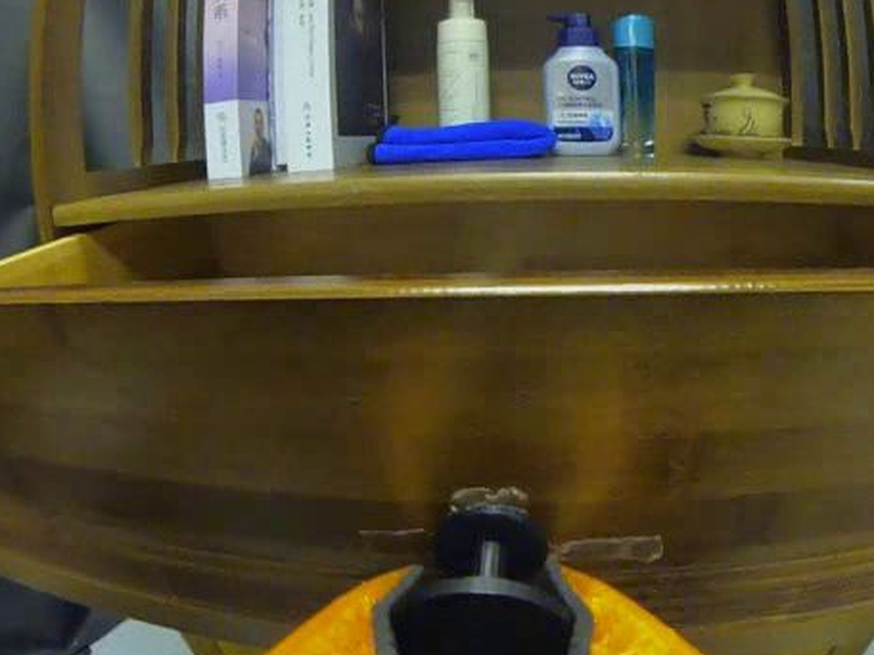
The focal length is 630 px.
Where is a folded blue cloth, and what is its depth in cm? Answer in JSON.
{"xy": [466, 135], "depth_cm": 43.1}
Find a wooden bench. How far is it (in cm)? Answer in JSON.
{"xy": [524, 186], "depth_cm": 26.6}
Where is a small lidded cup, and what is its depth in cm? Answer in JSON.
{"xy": [746, 115], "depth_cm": 45.9}
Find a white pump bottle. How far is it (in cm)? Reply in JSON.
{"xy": [462, 52], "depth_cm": 46.3}
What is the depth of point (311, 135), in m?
0.39
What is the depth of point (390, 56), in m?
0.55
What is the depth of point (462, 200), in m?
0.27
